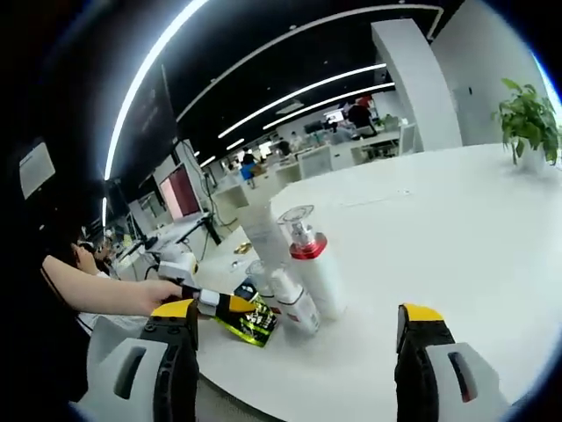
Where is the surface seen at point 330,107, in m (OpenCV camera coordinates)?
(1.091, -3.181, 4.559)

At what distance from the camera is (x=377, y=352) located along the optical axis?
0.16 m

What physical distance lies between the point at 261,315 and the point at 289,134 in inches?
219.78

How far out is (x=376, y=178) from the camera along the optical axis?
743 mm

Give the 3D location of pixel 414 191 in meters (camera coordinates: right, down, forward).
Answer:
(0.386, -0.086, 0.493)

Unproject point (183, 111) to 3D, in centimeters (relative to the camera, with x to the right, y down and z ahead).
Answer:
(-231.3, -228.2, 294.6)

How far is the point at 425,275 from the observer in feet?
0.75

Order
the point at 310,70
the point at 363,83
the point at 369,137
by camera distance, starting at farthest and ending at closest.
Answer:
the point at 363,83 → the point at 310,70 → the point at 369,137

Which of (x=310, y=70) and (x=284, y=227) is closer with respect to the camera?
(x=284, y=227)

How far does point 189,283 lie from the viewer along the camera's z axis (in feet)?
0.87

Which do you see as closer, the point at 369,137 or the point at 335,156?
the point at 335,156

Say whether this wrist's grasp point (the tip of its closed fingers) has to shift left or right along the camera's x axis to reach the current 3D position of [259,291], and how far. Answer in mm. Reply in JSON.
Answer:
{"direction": "left", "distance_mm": 54}

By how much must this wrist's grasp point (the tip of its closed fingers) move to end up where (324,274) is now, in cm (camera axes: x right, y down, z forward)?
(2.5, 0.9, 7.7)

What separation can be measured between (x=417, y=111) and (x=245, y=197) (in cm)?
316.9

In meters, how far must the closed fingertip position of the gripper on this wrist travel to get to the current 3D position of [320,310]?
0.14

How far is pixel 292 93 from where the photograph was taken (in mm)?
3955

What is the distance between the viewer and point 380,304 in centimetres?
22.8

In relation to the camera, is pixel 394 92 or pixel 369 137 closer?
pixel 369 137

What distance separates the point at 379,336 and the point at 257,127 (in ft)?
18.52

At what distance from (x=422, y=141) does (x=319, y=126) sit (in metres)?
3.29

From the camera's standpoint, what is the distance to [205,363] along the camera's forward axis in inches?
8.49

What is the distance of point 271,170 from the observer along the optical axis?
285.1cm

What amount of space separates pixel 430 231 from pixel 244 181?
2972 millimetres

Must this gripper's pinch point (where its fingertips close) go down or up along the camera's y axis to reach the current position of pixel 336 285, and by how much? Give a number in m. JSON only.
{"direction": "down", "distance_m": 0.029}

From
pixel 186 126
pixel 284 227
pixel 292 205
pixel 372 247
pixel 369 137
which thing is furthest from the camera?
pixel 186 126

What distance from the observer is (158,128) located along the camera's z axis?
0.49m

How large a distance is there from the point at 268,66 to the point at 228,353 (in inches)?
157.36
